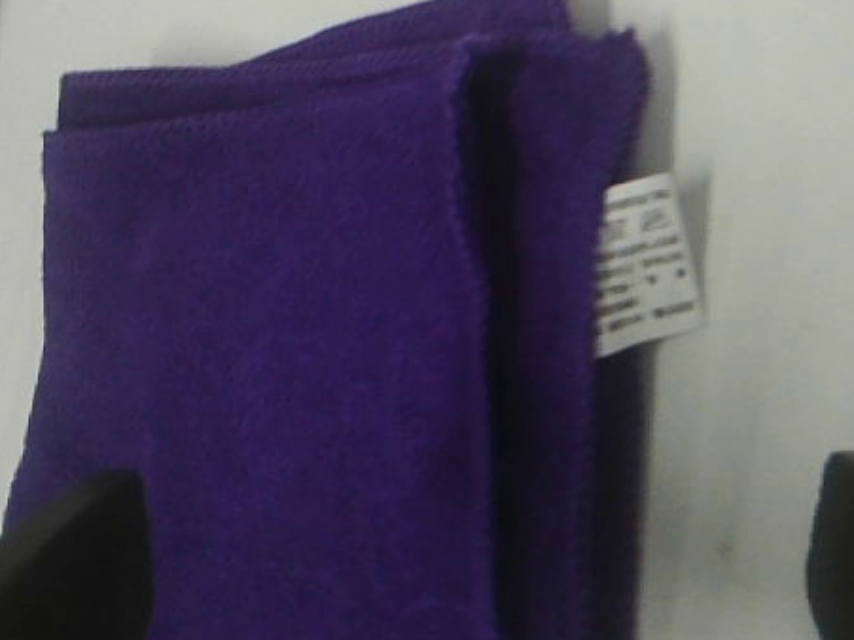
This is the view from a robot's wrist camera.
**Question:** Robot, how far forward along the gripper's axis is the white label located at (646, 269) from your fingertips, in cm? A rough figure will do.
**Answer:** 6 centimetres in the pointing direction.

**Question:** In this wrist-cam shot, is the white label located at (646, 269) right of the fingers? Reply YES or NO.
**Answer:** YES

